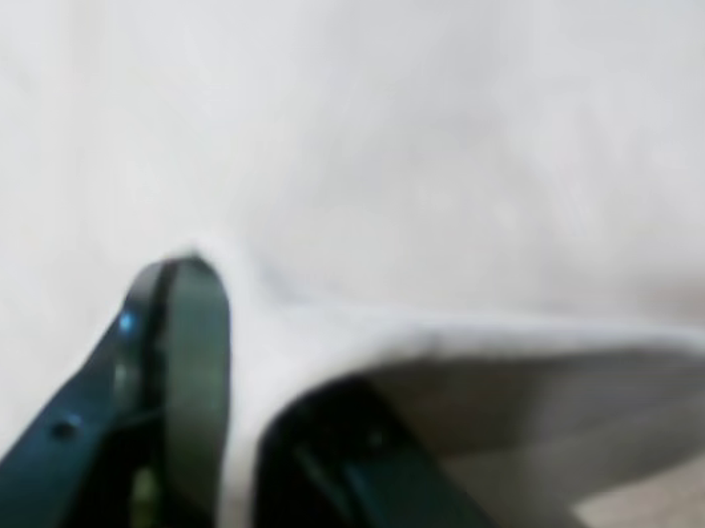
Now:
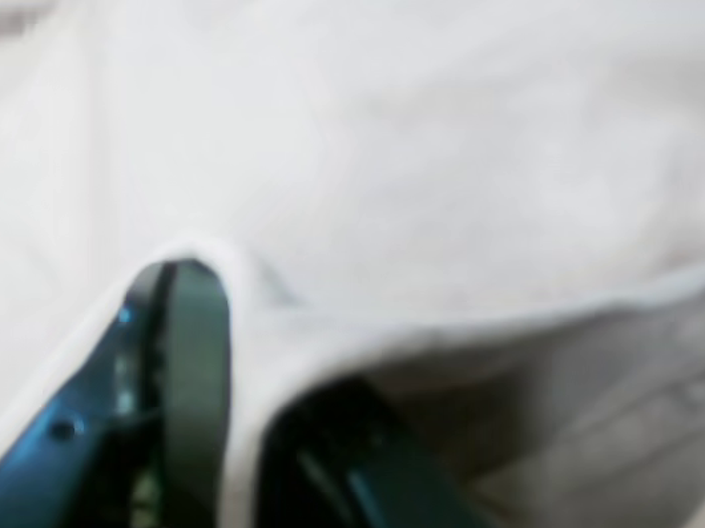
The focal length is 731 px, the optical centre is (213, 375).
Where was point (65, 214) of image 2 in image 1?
[37, 22]
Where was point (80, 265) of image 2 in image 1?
[53, 82]
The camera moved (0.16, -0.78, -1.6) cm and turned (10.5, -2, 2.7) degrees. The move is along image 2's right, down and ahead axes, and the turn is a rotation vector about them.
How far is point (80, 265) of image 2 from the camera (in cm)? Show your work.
Same point in image 1: (53, 82)
Lens distortion: small
Corrected for the turn = (53, 82) rotated by (-10.5, 2, -2.7) degrees = (77, 236)
Parallax in y = 236 - 265 = -29 px
Pixels from centre = 236 - 375 = -139 px
Depth = (focal length · move down - pixels from centre · move ahead) / parallax = (731 · (-0.78) - (-139) · (-1.6)) / (-29) = (-570.18 - 222.4) / (-29) = -792.58 / (-29) = 27.3 cm
